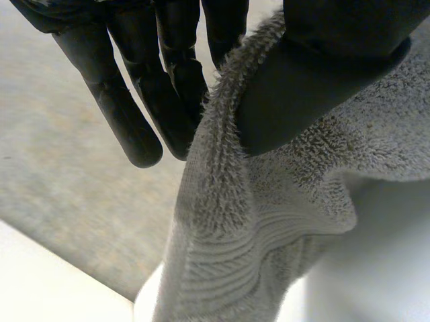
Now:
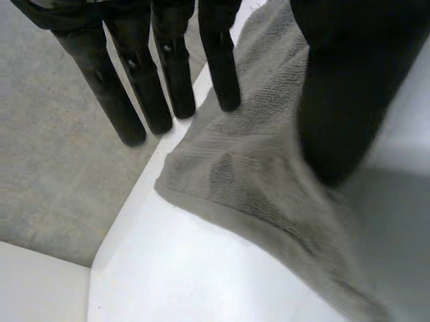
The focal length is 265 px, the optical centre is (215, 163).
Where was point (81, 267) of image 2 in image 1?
[126, 300]
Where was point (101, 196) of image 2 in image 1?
[154, 242]
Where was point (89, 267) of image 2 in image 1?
[132, 301]
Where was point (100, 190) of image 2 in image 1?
[154, 237]
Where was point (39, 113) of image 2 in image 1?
[124, 171]
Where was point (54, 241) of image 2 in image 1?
[110, 273]
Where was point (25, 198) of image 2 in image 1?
[98, 235]
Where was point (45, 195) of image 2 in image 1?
[113, 234]
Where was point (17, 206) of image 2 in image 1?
[91, 240]
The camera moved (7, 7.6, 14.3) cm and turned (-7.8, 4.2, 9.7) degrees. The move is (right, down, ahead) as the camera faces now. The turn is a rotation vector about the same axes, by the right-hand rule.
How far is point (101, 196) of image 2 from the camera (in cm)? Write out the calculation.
Match in image 1: (154, 242)
Lens distortion: small
Without the rotation = (154, 242) rotated by (7.8, -4.2, -9.7) degrees = (147, 216)
Parallax in x = 147 - 101 = 46 px
Pixels from centre = 147 - 215 = -68 px
Depth = (focal length * move right - pixels from centre * move ahead) / parallax = (265 * 7 - (-68) * 14.3) / 46 = (1855 - (-972.4)) / 46 = 2827.4 / 46 = 61.5 cm
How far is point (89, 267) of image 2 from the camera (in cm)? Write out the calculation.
Match in image 1: (132, 301)
Lens distortion: small
Without the rotation = (132, 301) rotated by (7.8, -4.2, -9.7) degrees = (137, 273)
Parallax in x = 137 - 89 = 48 px
Pixels from centre = 137 - 215 = -78 px
Depth = (focal length * move right - pixels from centre * move ahead) / parallax = (265 * 7 - (-78) * 14.3) / 48 = (1855 - (-1115.4)) / 48 = 2970.4 / 48 = 61.9 cm
